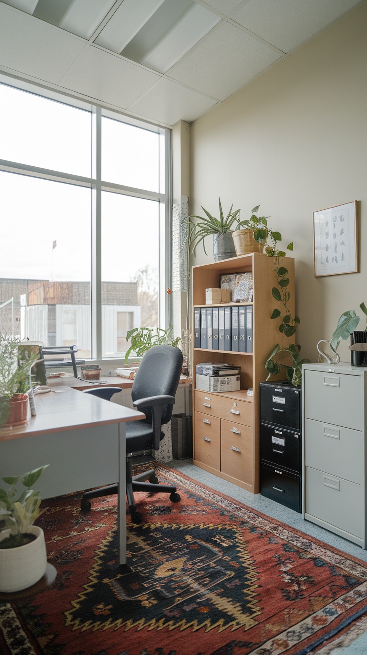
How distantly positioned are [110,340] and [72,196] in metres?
1.42

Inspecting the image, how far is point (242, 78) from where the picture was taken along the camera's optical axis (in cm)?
349

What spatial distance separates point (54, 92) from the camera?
3.73 m

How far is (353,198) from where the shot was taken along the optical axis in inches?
107

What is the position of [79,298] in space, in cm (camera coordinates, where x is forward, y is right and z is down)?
(394, -99, -28)

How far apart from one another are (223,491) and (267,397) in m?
0.77

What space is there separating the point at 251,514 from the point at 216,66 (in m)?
3.35

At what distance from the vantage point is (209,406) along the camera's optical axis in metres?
3.40

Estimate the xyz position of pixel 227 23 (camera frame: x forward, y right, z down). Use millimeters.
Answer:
(2852, 304, -2089)

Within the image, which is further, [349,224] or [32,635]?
[349,224]

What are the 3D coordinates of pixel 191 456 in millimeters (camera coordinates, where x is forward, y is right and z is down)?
(3826, 76, 1190)

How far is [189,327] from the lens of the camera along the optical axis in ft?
13.9

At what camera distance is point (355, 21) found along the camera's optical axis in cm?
270

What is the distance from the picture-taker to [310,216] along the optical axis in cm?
301

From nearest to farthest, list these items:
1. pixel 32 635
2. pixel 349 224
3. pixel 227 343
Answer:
pixel 32 635, pixel 349 224, pixel 227 343

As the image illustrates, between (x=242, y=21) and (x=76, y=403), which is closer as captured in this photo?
(x=76, y=403)

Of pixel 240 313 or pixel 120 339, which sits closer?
pixel 240 313

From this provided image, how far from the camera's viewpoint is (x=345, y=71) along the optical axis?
276cm

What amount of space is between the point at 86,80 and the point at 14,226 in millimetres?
1399

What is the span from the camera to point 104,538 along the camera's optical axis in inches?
91.0

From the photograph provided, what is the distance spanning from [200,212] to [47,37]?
191 centimetres

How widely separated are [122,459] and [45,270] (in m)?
2.28

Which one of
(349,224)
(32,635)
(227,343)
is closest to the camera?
(32,635)
